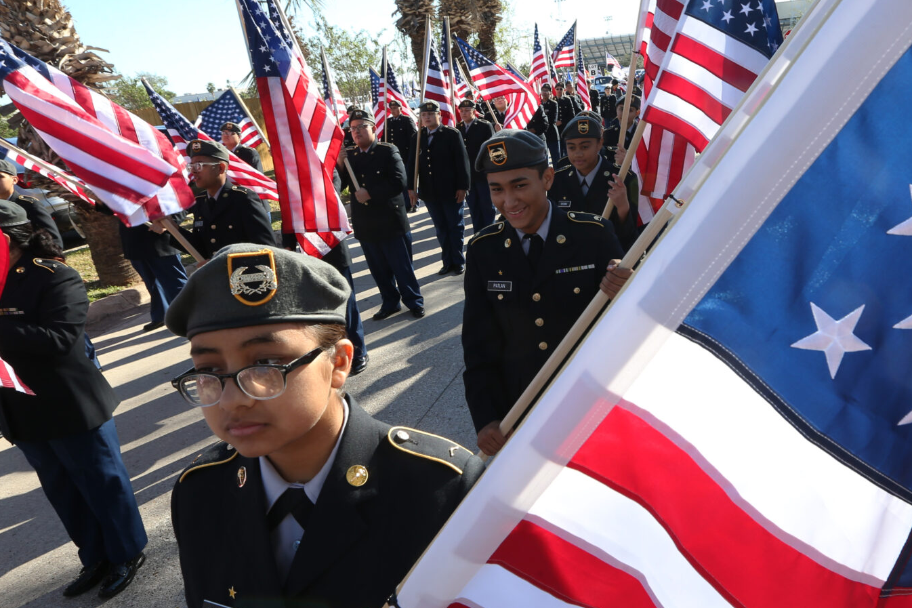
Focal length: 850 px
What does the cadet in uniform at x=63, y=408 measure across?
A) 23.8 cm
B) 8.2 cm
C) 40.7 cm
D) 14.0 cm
C
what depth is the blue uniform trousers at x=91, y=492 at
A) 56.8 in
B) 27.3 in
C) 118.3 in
C
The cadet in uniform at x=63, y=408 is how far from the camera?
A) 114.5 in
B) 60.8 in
A
